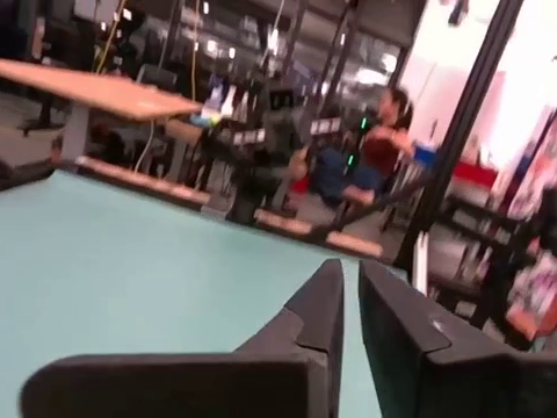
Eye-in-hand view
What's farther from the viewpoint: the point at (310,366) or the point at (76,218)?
point at (76,218)
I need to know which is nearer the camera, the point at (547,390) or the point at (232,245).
point at (547,390)
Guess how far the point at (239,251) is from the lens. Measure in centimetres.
72.5
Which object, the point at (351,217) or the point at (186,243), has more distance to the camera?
point at (351,217)
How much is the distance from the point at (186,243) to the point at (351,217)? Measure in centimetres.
35.7
